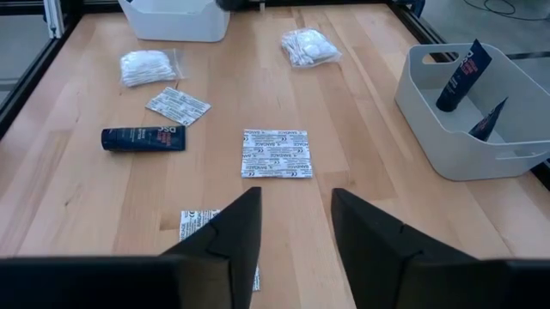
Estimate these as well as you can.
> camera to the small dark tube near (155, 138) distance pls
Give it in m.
0.373
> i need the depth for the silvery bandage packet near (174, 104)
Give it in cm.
43.6
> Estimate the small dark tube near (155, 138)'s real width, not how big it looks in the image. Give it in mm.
32
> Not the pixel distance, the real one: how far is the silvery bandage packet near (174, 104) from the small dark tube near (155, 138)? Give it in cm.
8.5
